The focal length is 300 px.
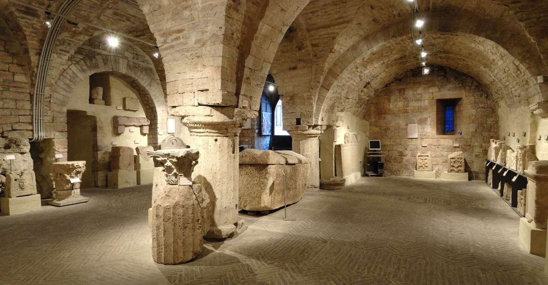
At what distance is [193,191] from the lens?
12.3 ft

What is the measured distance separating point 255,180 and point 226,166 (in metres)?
1.21

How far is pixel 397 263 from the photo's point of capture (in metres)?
3.59

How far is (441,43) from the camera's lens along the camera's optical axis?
8203mm

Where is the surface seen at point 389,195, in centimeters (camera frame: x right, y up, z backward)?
(310, -141, -805)

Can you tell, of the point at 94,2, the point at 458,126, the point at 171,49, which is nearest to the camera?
the point at 171,49

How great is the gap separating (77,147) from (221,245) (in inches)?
314

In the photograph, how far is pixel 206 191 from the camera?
428cm

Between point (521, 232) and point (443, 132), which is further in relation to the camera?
point (443, 132)

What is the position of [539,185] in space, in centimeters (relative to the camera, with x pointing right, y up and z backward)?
(345, -56, -390)

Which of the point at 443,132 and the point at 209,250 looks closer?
the point at 209,250

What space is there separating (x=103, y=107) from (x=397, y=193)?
9.25 m

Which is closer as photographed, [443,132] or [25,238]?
[25,238]

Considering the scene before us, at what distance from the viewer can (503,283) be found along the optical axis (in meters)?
3.09

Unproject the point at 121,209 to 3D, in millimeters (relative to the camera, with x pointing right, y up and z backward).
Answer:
(-3235, -1431, -6371)

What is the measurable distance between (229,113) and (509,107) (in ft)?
28.4

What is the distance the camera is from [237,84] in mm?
4410

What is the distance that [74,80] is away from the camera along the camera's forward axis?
8.12 metres

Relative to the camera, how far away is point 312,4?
22.0 feet

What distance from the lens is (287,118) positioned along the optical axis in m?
8.46

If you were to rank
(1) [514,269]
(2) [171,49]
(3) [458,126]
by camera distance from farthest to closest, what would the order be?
(3) [458,126]
(2) [171,49]
(1) [514,269]

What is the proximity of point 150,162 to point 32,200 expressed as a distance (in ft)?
13.3

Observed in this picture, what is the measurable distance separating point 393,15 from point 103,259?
24.6 feet
